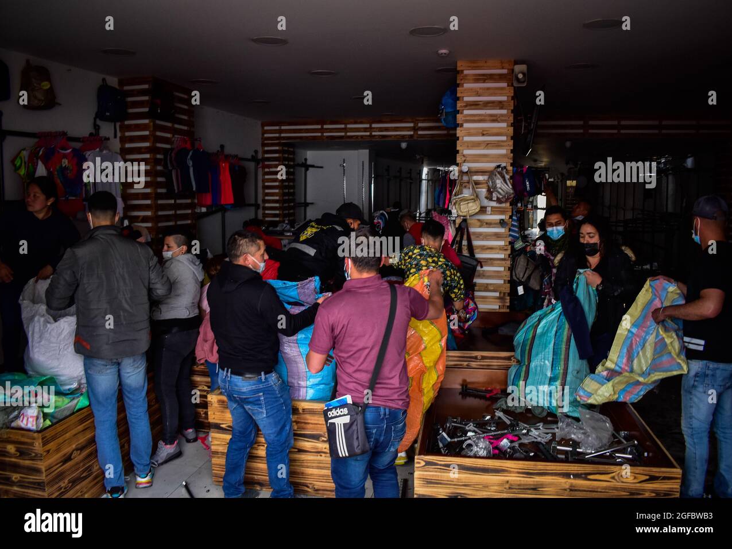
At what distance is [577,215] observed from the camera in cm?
625

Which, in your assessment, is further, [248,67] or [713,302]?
[248,67]

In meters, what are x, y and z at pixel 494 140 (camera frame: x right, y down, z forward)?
(1.43, -1.48, 6.45)

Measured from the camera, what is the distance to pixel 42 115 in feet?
20.7

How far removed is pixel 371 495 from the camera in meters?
3.73

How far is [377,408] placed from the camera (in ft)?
9.33

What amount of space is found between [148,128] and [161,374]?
419cm

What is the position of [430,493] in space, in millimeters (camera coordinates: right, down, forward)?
(363, 1233, 3284)

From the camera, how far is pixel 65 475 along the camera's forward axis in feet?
11.6

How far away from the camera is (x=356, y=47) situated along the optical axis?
19.1 ft

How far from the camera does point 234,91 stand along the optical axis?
27.0 feet

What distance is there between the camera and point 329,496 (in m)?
3.76

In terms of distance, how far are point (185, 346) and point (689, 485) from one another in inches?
135

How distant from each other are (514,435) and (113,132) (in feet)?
20.2

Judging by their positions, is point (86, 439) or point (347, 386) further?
point (86, 439)

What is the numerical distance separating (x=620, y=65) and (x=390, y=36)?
2.92 m

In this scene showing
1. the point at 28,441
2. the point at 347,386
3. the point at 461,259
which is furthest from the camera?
the point at 461,259

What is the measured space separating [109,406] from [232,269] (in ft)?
4.15

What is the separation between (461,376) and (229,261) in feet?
7.65

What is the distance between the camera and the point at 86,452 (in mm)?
3694

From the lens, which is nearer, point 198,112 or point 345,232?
point 345,232

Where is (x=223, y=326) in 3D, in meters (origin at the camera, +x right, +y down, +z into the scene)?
(-0.80, 0.29, 3.28)

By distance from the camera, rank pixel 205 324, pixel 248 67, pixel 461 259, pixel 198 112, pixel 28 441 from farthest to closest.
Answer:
pixel 198 112, pixel 248 67, pixel 461 259, pixel 205 324, pixel 28 441
